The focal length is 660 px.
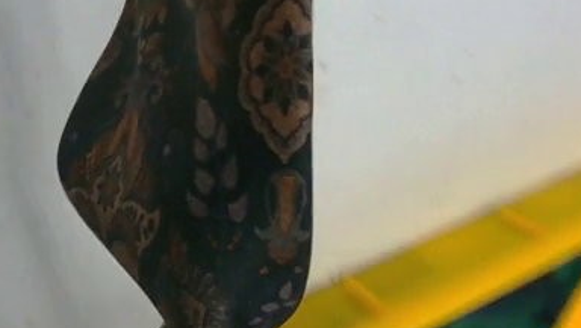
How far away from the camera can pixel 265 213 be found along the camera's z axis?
0.317 feet

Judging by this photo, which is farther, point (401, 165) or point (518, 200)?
point (518, 200)

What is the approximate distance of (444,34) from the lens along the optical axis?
0.34m

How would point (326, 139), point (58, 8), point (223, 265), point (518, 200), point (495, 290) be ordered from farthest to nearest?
point (518, 200) → point (495, 290) → point (326, 139) → point (58, 8) → point (223, 265)

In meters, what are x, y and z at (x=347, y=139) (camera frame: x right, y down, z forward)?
(0.027, -0.011, 0.335)

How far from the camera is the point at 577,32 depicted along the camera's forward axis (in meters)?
0.41

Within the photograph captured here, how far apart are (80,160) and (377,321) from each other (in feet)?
0.72

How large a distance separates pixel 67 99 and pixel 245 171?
0.17 meters

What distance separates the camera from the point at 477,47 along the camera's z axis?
36.3cm

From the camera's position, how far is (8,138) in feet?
0.76

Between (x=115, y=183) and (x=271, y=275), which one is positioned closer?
(x=271, y=275)

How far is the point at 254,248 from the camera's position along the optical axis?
0.10 m

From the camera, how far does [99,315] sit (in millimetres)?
286

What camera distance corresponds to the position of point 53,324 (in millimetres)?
273

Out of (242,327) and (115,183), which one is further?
(115,183)

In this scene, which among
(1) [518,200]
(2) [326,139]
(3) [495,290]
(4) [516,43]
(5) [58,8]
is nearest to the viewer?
(5) [58,8]

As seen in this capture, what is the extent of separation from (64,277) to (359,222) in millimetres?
166

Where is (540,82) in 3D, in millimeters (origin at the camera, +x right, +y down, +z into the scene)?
(145, -46, 409)

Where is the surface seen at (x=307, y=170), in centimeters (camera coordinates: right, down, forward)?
(0.2, 0.1, 9.8)

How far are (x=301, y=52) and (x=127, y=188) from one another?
1.73 inches

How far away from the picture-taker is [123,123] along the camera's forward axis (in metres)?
0.12

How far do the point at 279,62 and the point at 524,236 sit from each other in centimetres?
33.4
